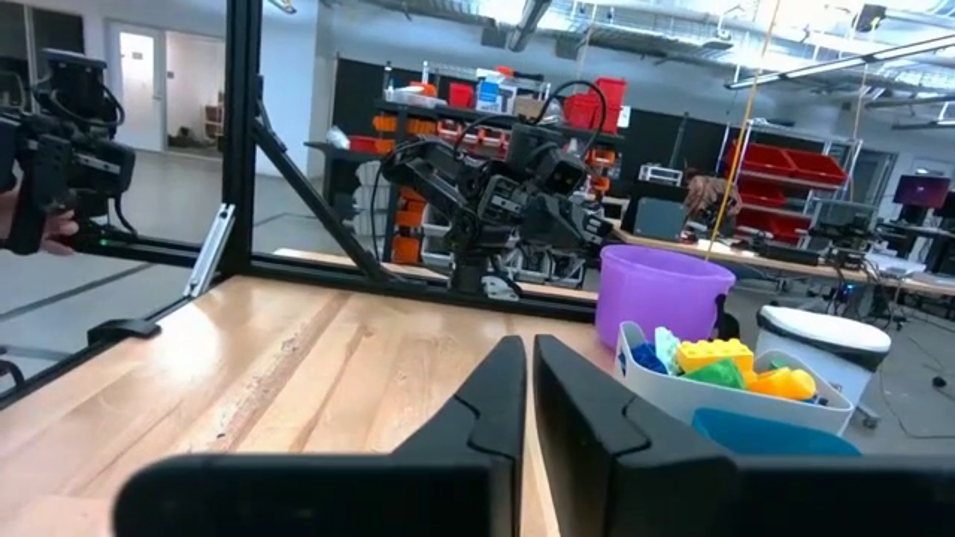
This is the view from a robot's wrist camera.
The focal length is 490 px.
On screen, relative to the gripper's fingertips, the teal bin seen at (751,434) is lower.
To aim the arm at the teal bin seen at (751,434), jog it 22 cm right and 22 cm down.
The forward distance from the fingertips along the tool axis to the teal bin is 24 cm.
